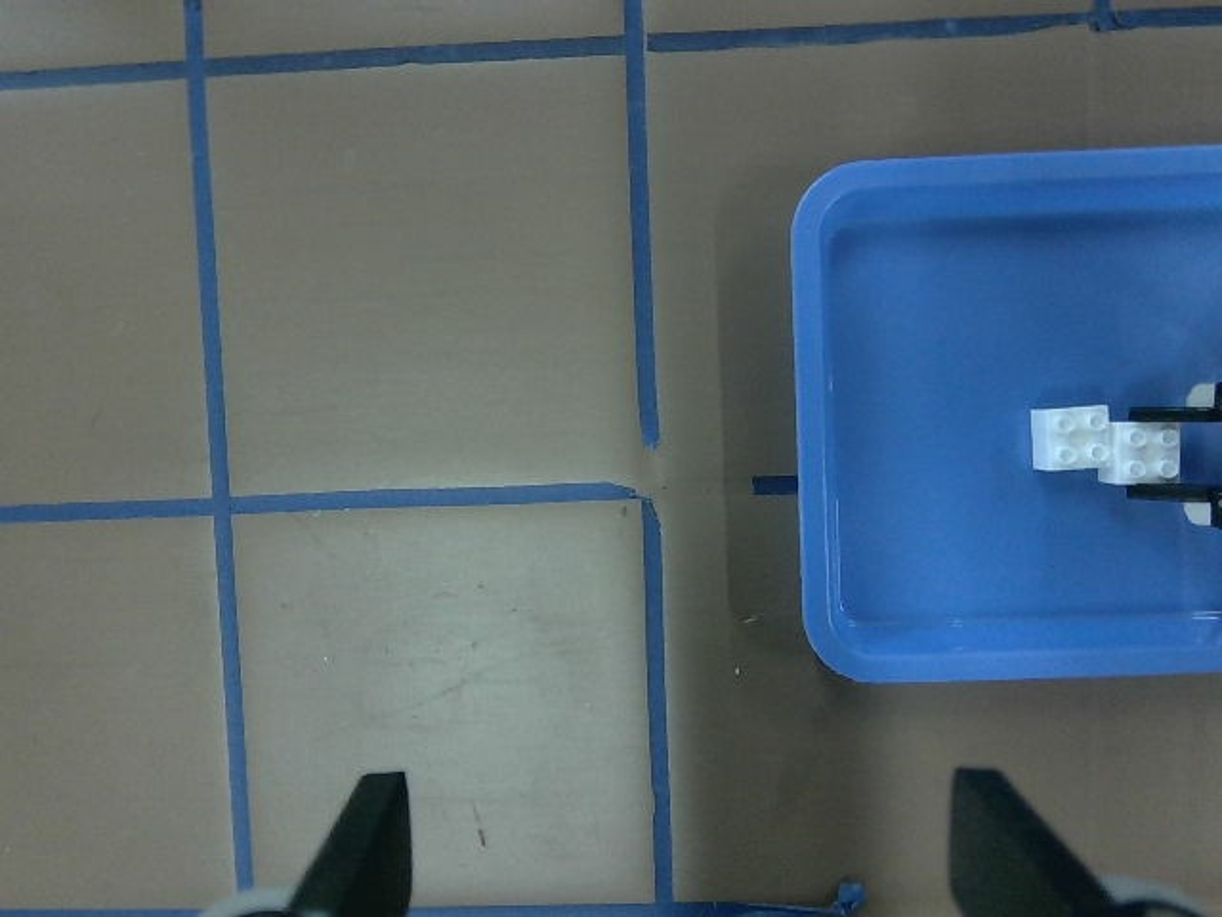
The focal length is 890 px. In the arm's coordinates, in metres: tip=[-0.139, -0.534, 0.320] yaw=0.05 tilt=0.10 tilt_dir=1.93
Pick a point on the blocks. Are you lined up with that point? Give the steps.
Blocks: pixel (1072, 438)
Where the gripper would land: (663, 557)
Error right in the image ~ 0.211 m
Error up in the image ~ 0.061 m
Image right, in the arm's axes = (cos(yaw), sin(yaw)) = (cos(0.05), sin(0.05)) = (0.999, 0.050)
Image up, in the arm's axes = (-sin(yaw), cos(yaw)) = (-0.050, 0.999)
Move = error right * image right + error up * image up = 0.211 * (0.999, 0.050) + 0.061 * (-0.050, 0.999) = (0.208, 0.071) m
Goal = tip + move = (-0.139, -0.534) + (0.208, 0.071) = (0.069, -0.463) m
Distance to move = sqrt(0.208**2 + 0.071**2) = 0.220 m
Lined up (within 0.02 m)? 0.220 >= 0.02, so no
